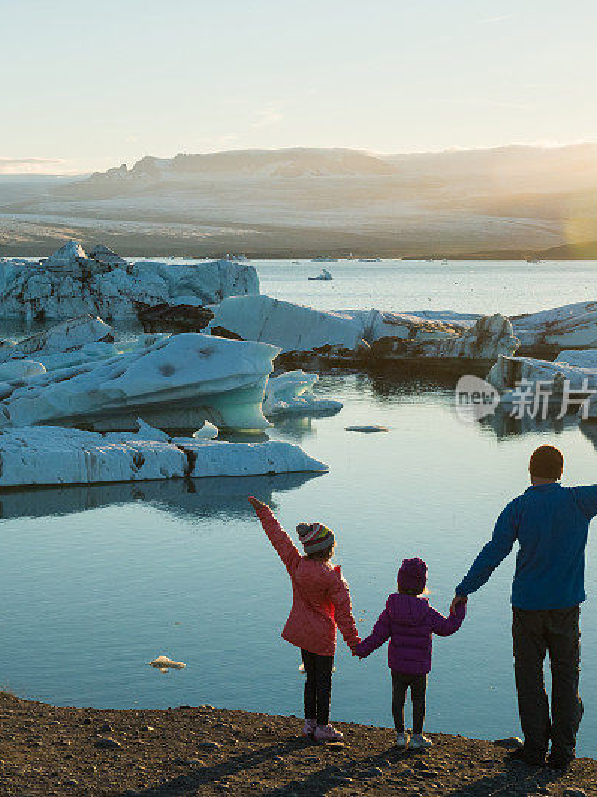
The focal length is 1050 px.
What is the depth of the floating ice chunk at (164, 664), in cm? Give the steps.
Opposite edges: (152, 659), (181, 670)
Physical size ~ 22.7 cm
Apparent size = sqrt((181 - 152)**2 + (670 - 659)**2) = 31 px
Depth = focal length * physical size / apparent size = 1050 * 22.7 / 31 = 768.9 cm
